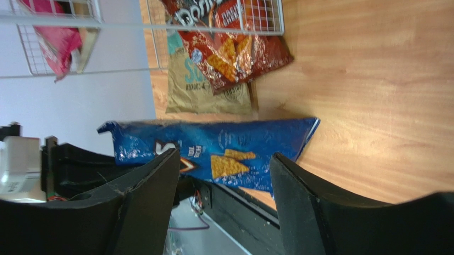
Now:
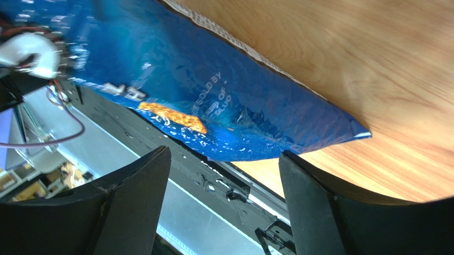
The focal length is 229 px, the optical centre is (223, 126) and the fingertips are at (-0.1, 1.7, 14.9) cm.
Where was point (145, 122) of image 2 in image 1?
[254, 213]
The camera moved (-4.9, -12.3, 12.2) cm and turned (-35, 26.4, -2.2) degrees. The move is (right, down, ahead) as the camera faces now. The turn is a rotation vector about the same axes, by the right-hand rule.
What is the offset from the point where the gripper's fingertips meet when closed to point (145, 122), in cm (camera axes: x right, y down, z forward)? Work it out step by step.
Same point in image 1: (254, 213)
Lens distortion: small
Corrected for the turn = (254, 213) rotated by (35, -26.4, 2.2) degrees = (142, 65)
Shift in y = 65 − 122 = -57 px
Pixels from centre = 65 − 126 = -61 px
Depth = (focal length × move down − pixels from centre × move ahead) / shift = (229 × (-12.3) − (-61) × 12.2) / (-57) = (-2816.7 − (-744.2)) / (-57) = -2072.5 / (-57) = 36.4 cm
Right of the camera = (x − centre x) × depth / focal length = (145 − 223) × 36.4 / 229 = -12.4 cm
Down from the camera = (y − centre y) × depth / focal length = (122 − 126) × 36.4 / 229 = -0.6 cm
From the fingertips = (right, down, depth) − fingertips = (-12.4, -0.6, 36.4) − (-0.1, 1.7, 14.9) = (-12.3, -2.3, 21.5) cm
Between the fingers? no
